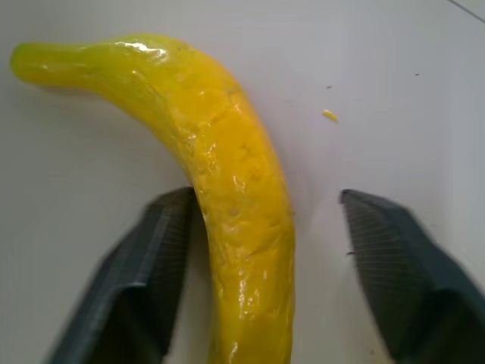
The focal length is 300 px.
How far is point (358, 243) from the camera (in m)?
0.086
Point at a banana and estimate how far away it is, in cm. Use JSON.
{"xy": [234, 205], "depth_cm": 7.3}
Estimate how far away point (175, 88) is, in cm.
8.1
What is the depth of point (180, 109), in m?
0.079
